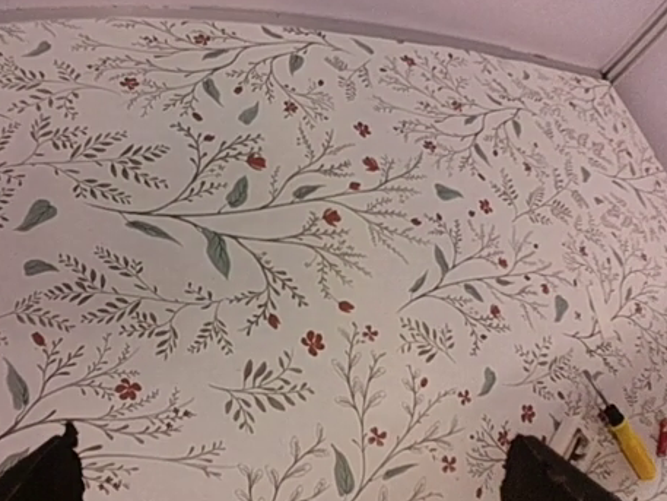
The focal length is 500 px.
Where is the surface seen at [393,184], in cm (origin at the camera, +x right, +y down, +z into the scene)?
(5.3, -5.7, 43.4)

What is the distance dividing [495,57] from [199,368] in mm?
563

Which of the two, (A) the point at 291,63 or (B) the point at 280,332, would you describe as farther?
(A) the point at 291,63

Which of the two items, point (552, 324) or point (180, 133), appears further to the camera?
point (552, 324)

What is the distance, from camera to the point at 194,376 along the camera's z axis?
0.296m

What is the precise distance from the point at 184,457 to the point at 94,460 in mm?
54

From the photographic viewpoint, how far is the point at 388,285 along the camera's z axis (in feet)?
1.262

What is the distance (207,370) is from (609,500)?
0.870ft

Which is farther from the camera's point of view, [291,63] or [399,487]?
[291,63]

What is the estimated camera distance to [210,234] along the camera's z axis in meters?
0.344

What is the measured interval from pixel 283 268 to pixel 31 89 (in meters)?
0.249

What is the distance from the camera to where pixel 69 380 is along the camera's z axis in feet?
0.859

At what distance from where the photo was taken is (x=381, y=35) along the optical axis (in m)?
0.542

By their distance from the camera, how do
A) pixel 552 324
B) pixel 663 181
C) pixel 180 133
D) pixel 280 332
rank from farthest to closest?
pixel 663 181 > pixel 552 324 > pixel 180 133 > pixel 280 332

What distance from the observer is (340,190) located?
0.409 m

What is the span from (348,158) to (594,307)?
0.304 meters

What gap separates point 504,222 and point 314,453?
292 millimetres

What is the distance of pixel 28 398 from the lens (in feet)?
0.807

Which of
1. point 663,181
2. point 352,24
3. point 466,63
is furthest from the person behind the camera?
point 663,181

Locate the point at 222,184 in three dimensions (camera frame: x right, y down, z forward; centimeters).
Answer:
(-8.3, -4.9, 36.5)

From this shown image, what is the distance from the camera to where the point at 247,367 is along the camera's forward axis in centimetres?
31.2

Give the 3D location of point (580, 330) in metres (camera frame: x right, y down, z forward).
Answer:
(0.246, 0.082, 0.453)

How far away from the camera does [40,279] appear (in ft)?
0.915
